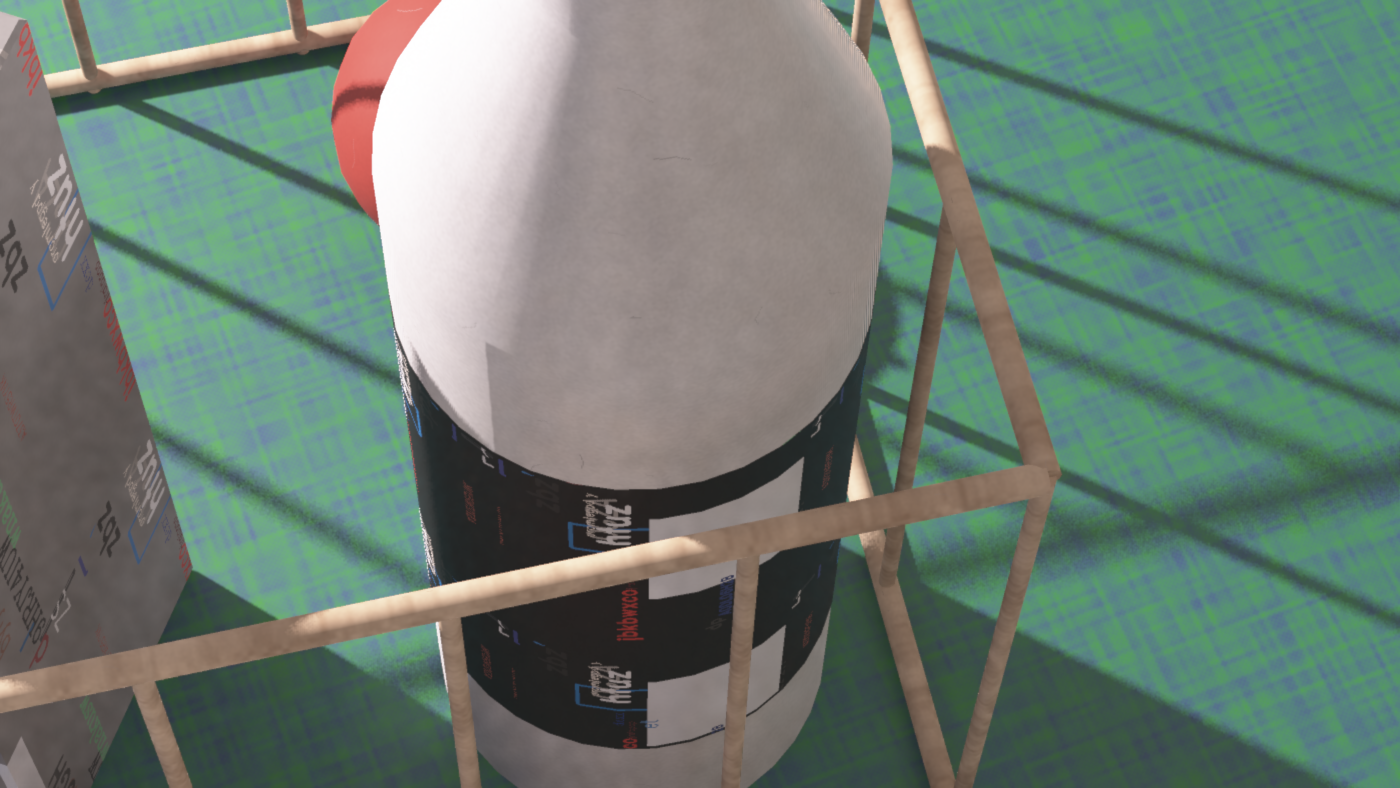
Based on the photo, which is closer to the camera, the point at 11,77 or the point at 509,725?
the point at 11,77

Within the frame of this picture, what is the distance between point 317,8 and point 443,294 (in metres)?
0.260

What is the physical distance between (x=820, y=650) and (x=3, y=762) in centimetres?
15.2

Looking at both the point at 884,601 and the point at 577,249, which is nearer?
the point at 577,249

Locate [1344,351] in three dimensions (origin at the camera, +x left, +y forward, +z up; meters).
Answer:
(-0.134, 0.664, 0.009)

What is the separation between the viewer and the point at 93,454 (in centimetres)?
55.3

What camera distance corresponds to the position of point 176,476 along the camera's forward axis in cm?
64.6

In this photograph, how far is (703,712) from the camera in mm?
569

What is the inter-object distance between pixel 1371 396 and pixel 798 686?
0.147 metres

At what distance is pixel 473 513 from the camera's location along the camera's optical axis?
51.1 cm

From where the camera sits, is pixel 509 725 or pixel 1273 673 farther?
pixel 1273 673

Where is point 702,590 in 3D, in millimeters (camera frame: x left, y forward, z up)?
(0, 519, -32)

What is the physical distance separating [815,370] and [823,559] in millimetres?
86

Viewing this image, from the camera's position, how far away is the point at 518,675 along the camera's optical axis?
1.843ft

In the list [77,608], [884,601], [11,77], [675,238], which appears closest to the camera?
[675,238]

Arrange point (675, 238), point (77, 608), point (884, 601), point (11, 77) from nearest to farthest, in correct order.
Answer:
point (675, 238), point (11, 77), point (77, 608), point (884, 601)

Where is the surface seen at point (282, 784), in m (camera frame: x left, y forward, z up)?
(0.081, 0.616, -0.075)

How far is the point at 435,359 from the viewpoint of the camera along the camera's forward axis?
47.2 centimetres

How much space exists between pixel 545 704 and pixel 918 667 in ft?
0.296

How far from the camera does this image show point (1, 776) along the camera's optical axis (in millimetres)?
568

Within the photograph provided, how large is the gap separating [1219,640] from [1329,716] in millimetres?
26

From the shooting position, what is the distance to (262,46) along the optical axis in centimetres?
68.7

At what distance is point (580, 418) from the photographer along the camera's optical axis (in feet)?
1.512
